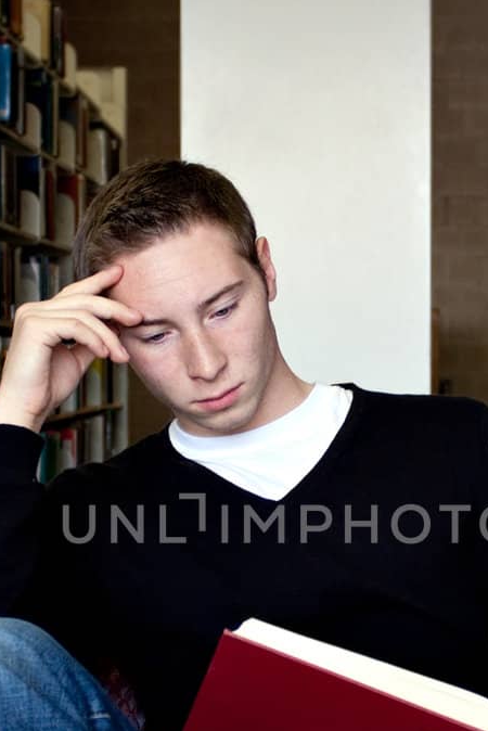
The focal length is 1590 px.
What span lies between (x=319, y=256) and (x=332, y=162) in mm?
210

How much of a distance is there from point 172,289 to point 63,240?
461 centimetres

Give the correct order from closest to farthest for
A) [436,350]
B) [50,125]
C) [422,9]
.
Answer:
[422,9] < [50,125] < [436,350]

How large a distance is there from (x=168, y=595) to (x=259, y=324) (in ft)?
0.92

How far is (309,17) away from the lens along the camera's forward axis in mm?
3573

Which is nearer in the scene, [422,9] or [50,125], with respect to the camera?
[422,9]

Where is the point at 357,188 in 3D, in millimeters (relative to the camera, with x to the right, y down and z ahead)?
(250, -386, 3535)

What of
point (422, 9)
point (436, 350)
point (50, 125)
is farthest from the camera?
point (436, 350)

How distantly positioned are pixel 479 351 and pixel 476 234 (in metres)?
0.83

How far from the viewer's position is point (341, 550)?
153cm

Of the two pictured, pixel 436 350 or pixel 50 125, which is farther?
pixel 436 350

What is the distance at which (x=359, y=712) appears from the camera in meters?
1.11

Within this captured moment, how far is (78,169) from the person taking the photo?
6531mm

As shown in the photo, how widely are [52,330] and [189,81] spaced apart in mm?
2109

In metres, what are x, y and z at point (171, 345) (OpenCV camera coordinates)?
(-0.07, -0.02, 1.56)

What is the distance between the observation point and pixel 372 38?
3.57 m

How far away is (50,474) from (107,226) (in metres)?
4.07

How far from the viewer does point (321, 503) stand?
61.1 inches

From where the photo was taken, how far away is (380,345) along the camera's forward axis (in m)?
3.51

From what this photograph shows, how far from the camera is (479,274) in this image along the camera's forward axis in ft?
37.4

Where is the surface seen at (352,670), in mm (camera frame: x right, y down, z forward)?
(77, 215, 1107)

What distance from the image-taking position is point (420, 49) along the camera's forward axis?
11.7 ft
